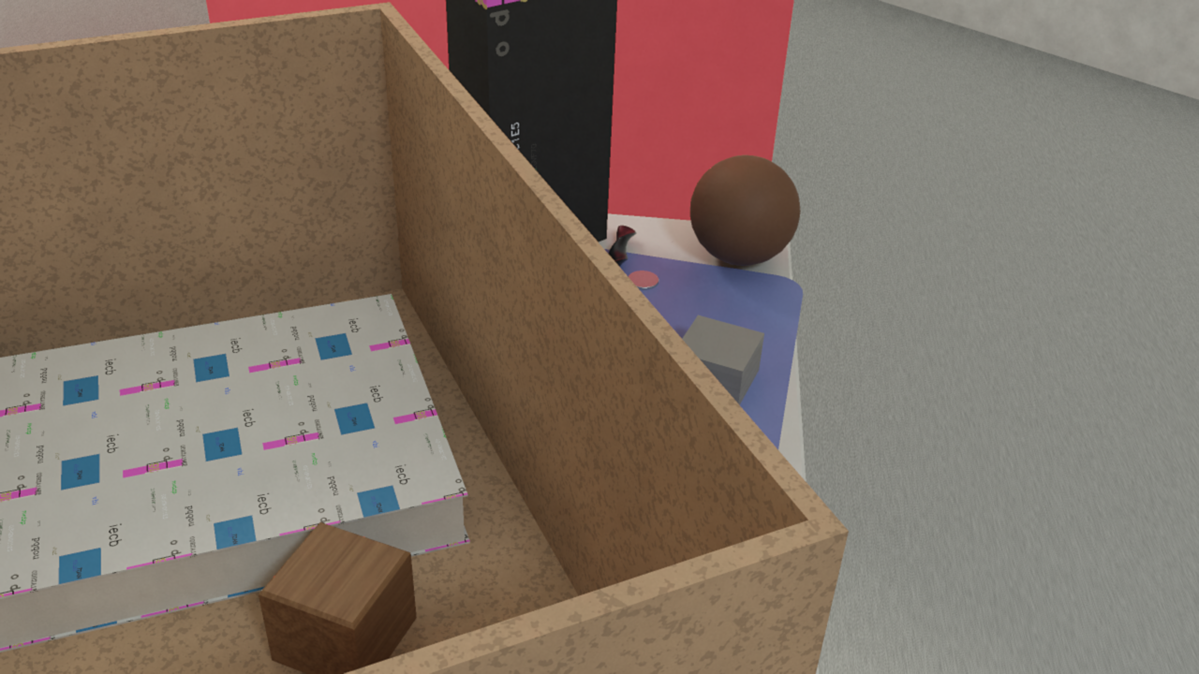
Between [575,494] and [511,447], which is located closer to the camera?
[575,494]

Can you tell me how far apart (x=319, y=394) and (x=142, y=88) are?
168mm

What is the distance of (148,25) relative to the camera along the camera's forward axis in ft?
9.05

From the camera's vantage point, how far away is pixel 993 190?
7.290ft

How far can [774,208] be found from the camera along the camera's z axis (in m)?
0.66

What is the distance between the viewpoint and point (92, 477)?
48.5cm

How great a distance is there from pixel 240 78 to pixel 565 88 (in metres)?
0.18

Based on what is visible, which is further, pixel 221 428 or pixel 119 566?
pixel 221 428

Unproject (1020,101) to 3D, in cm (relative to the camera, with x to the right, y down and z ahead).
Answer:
(95.3, -53.3, 257.4)

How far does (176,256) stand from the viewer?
593 mm

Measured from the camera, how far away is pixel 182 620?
462mm

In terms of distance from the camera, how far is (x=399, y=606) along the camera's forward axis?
1.462 feet

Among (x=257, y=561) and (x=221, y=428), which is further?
(x=221, y=428)

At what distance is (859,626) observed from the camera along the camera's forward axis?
4.360 feet

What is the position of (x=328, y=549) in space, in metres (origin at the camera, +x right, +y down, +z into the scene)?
(-0.105, 0.083, 0.441)

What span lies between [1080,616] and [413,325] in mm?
1044

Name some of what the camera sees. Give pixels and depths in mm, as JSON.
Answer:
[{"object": "ball", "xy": [745, 210], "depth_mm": 658}, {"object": "coin", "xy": [643, 280], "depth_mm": 682}]

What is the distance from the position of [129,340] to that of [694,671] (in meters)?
0.39
